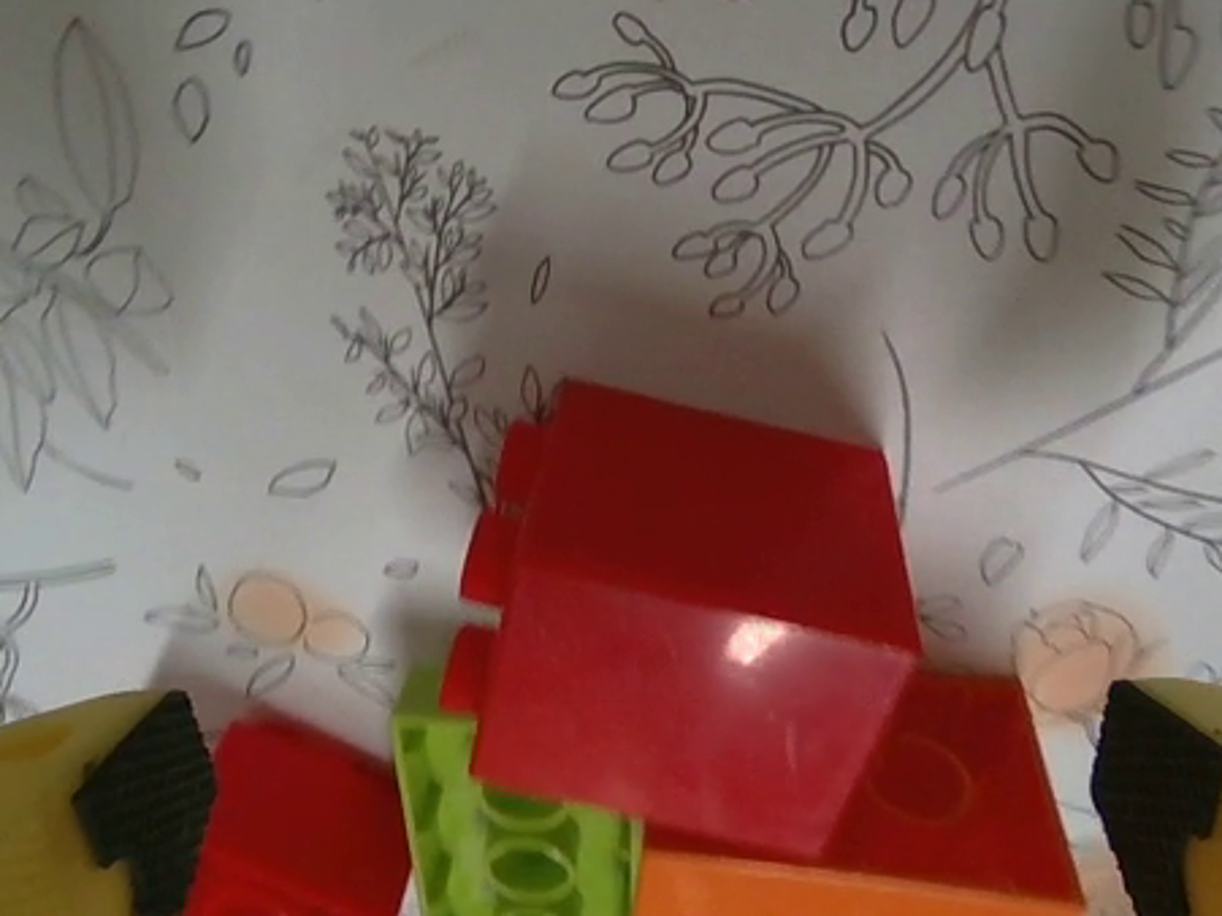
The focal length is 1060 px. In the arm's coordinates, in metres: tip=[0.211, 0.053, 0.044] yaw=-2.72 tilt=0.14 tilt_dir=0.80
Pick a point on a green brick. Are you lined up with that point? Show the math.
Green brick: at (521, 879)
Where the gripper would land: (663, 673)
Offset right in the picture ≈ -0.022 m
Offset up in the picture ≈ -0.062 m
Picture right, in the arm's axes = (cos(yaw), sin(yaw)) = (cos(-2.72), sin(-2.72)) = (-0.912, -0.409)
Picture up, in the arm's axes = (-sin(yaw), cos(yaw)) = (0.409, -0.912)
Move = offset right * picture right + offset up * picture up = -0.022 * (-0.912, -0.409) + (-0.062) * (0.409, -0.912) = (-0.005, 0.066) m
Target = tip + move = (0.211, 0.053) + (-0.005, 0.066) = (0.206, 0.119) m
Distance to move = sqrt((-0.005)^2 + 0.066^2) = 0.066 m
Lined up (within 0.02 m)? 0.066 >= 0.02, so no
